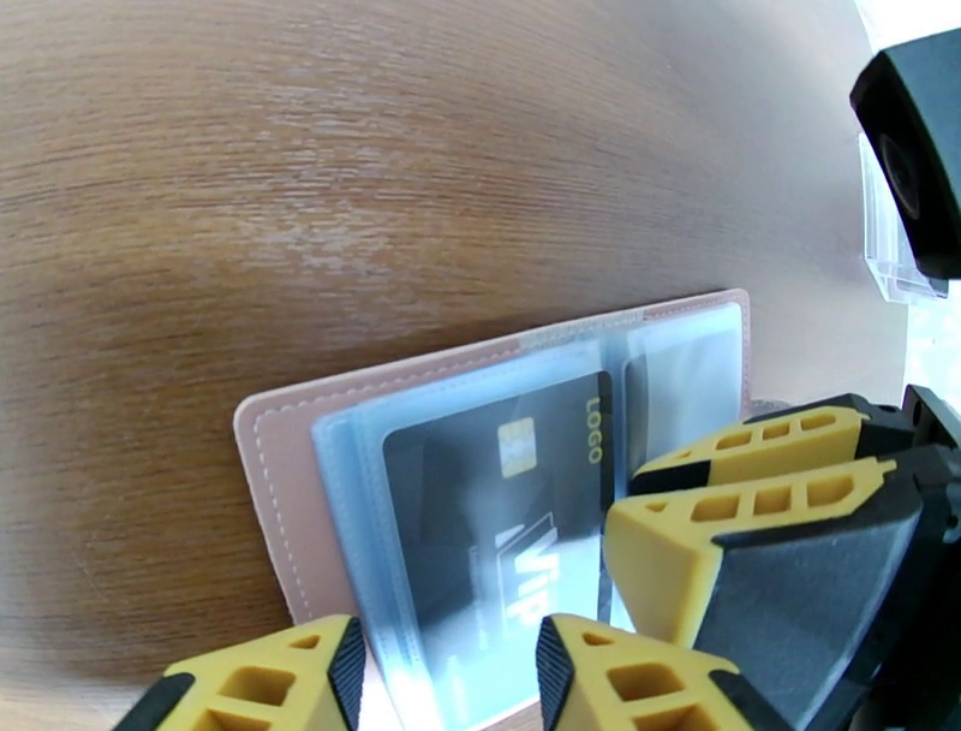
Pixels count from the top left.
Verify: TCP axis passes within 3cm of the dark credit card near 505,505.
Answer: yes
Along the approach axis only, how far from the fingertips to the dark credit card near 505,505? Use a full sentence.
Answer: In the gripper's forward direction, the gap from the tips to the dark credit card near 505,505 measures 2.4cm.
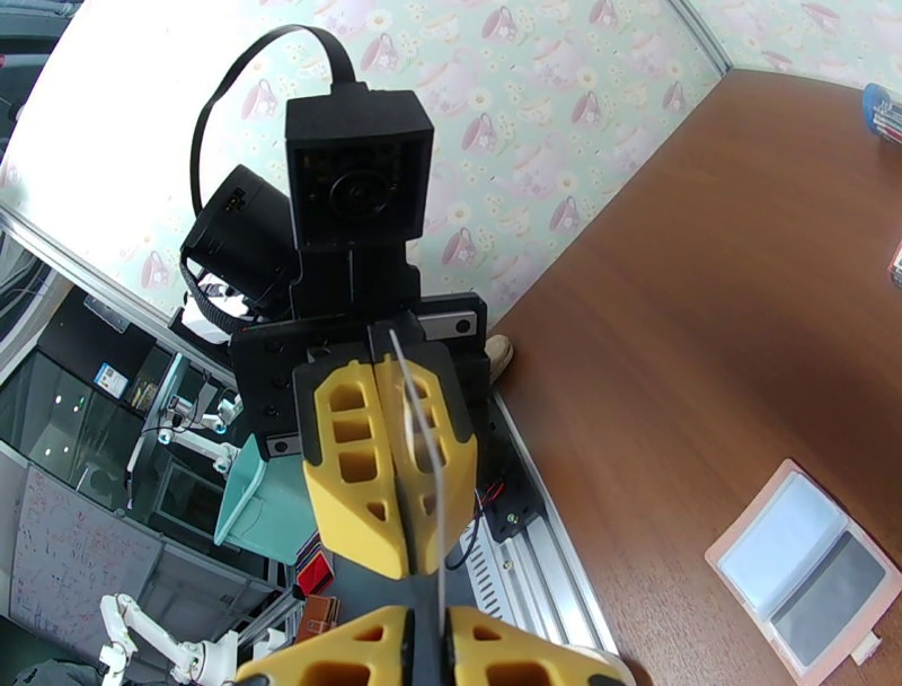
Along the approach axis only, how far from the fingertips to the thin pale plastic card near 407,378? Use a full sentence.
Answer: In the gripper's forward direction, the gap from the tips to the thin pale plastic card near 407,378 measures 7.1cm.
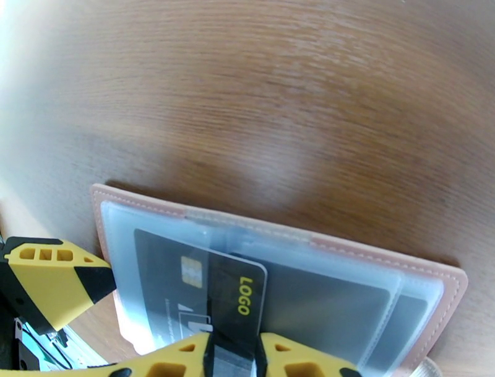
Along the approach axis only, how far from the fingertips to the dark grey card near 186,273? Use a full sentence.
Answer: In the gripper's forward direction, the gap from the tips to the dark grey card near 186,273 measures 1.6cm.
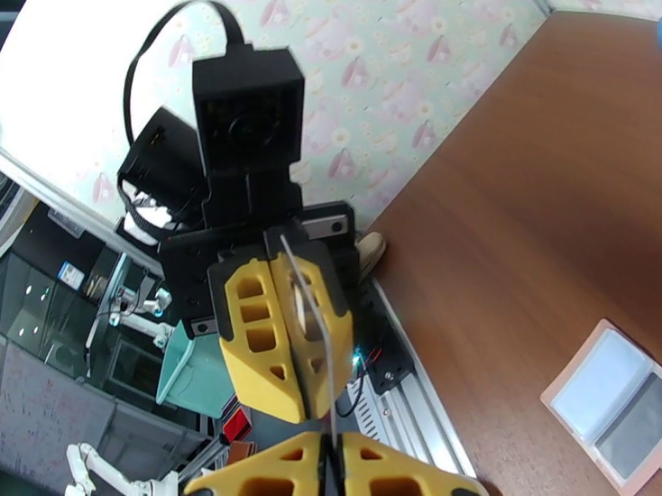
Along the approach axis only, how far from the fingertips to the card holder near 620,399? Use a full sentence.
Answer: In the gripper's forward direction, the gap from the tips to the card holder near 620,399 measures 9.9cm.
